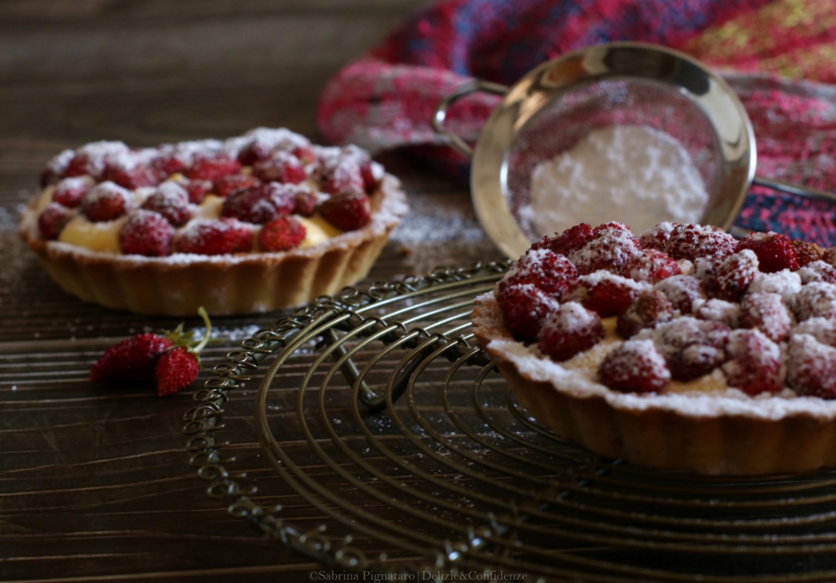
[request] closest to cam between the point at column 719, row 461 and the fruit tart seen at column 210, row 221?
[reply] The point at column 719, row 461 is closer.
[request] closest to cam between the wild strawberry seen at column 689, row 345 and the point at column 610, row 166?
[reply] The wild strawberry seen at column 689, row 345 is closer.
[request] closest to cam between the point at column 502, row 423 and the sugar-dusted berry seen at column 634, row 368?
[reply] The sugar-dusted berry seen at column 634, row 368 is closer.
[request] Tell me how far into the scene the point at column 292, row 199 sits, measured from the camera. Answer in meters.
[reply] 0.401 m, roughly.
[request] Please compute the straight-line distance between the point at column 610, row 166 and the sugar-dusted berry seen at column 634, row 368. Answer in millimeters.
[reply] Around 182 mm, point to point.
